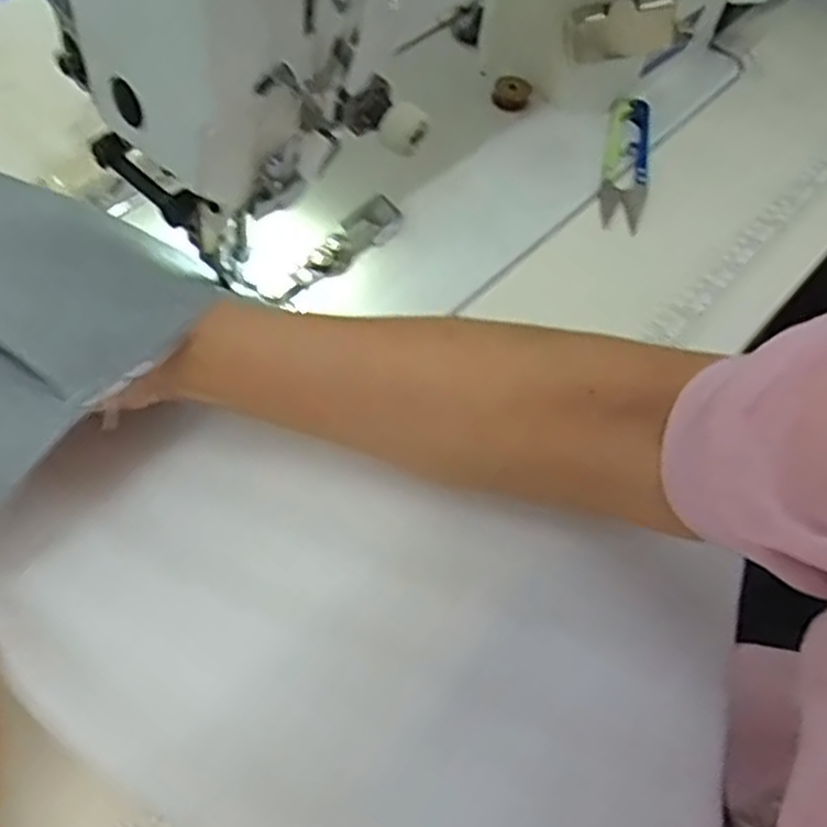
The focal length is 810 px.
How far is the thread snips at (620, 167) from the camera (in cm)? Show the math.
Edges: (626, 97), (606, 228)
Actual size ≈ 8.3 cm
Size in pixels = √((626 - 606)² + (228 - 97)²) = 133 px
Depth = focal length × actual size / size in pixels = 810 × 8.3 / 133 = 50.5 cm
